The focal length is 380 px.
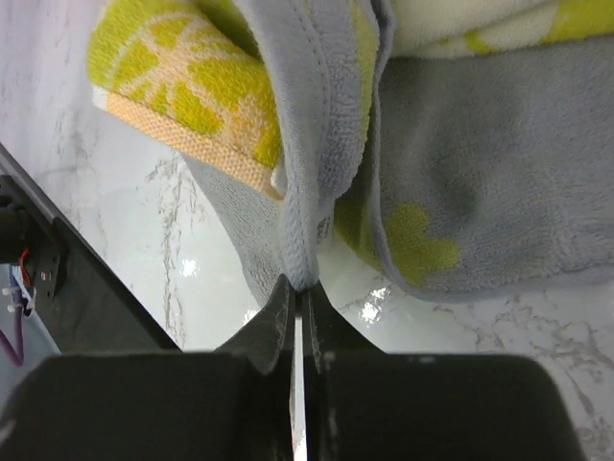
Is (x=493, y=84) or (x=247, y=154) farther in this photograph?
(x=493, y=84)

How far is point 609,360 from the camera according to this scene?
12.0cm

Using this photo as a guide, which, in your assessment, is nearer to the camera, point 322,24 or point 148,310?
point 322,24

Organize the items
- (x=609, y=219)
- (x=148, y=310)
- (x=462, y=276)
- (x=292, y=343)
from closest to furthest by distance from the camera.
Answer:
(x=292, y=343) < (x=609, y=219) < (x=462, y=276) < (x=148, y=310)

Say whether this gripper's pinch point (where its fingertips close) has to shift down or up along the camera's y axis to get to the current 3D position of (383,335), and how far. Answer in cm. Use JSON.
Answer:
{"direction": "down", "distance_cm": 2.6}

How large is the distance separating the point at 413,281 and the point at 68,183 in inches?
13.98

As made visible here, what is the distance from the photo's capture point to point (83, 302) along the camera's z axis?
344 mm

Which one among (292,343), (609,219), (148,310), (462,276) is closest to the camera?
(292,343)

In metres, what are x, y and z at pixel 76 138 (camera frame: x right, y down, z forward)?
(-0.216, -0.087, 0.350)

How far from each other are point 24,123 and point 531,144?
515mm

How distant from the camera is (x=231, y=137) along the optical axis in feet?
0.323

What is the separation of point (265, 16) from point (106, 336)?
1.030 feet

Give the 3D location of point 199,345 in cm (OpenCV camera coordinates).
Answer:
(-7.1, 7.6, 25.0)

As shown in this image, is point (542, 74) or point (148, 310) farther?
point (148, 310)

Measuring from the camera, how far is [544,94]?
0.415 feet

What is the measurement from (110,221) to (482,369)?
33.6 centimetres

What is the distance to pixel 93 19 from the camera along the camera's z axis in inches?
12.56

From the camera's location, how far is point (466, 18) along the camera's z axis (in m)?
0.120

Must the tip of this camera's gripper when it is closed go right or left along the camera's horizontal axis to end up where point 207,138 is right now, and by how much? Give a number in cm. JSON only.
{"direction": "left", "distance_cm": 2.4}

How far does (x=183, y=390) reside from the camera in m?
0.032

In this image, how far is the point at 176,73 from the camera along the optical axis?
0.334ft

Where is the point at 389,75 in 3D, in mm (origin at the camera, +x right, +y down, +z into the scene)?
(35, -64, 154)

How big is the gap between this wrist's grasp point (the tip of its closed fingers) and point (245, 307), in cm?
8.3

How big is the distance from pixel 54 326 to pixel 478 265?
0.418m

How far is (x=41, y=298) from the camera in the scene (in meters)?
0.400

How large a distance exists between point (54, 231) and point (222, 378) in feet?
1.410

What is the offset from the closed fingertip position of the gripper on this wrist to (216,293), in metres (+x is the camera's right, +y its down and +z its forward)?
(-0.054, 0.018, 0.087)
